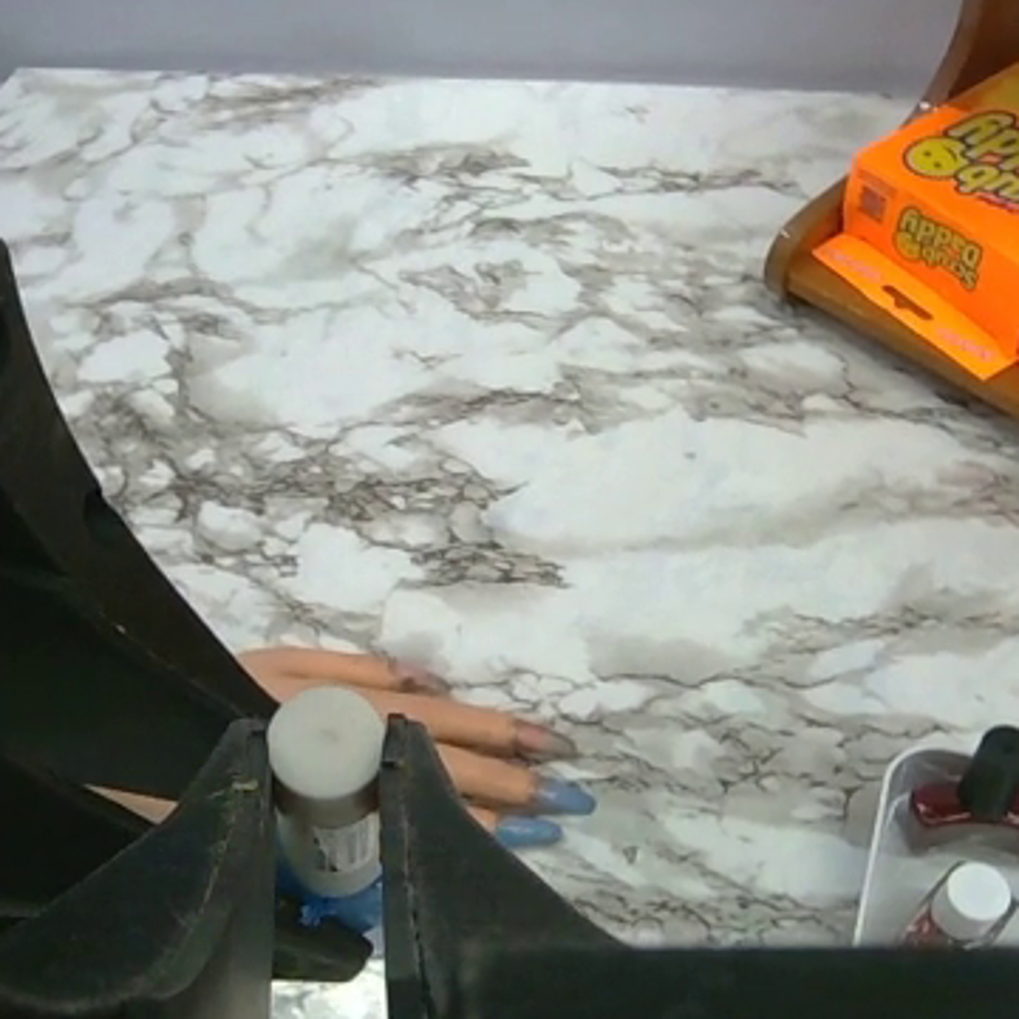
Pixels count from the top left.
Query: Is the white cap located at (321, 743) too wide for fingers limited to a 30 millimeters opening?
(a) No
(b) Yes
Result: a
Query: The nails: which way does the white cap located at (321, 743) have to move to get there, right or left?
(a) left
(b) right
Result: b
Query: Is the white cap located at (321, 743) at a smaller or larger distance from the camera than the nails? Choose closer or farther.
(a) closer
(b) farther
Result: a
